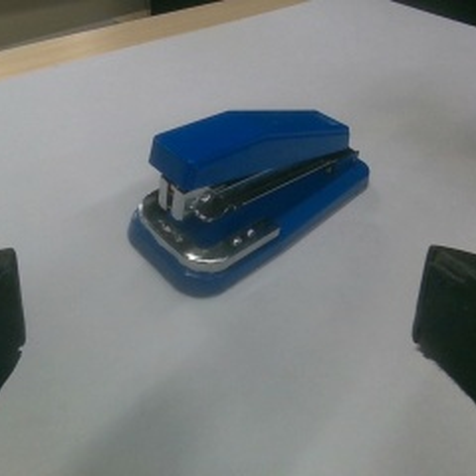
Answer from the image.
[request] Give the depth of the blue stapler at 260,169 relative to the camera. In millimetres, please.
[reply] 181 mm
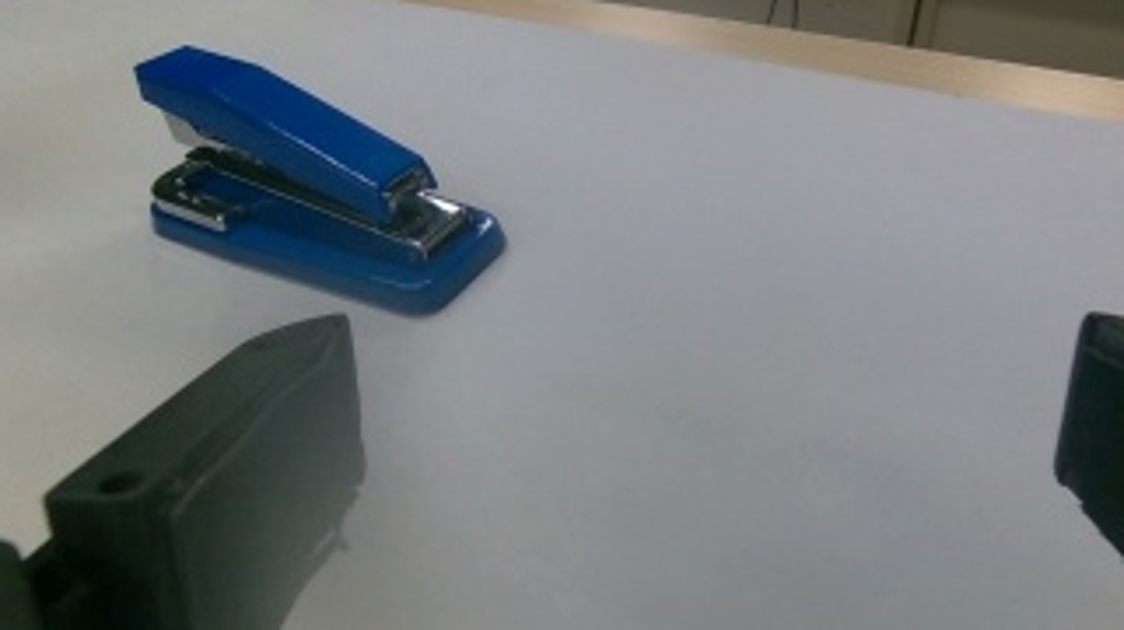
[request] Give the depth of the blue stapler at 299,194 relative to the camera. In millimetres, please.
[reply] 257 mm
